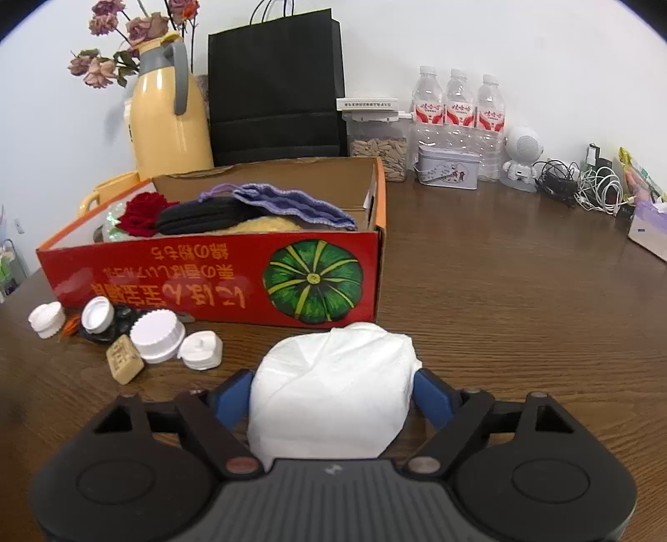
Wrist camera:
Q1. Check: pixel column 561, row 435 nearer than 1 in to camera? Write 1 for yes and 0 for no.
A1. 0

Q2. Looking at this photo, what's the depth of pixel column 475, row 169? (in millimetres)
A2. 463 mm, roughly.

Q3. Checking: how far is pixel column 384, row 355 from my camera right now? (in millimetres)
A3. About 128 mm from the camera.

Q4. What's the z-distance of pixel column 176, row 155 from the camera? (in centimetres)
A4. That's 41.7 cm.

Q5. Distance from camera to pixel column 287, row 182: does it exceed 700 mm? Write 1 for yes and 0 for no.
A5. 0

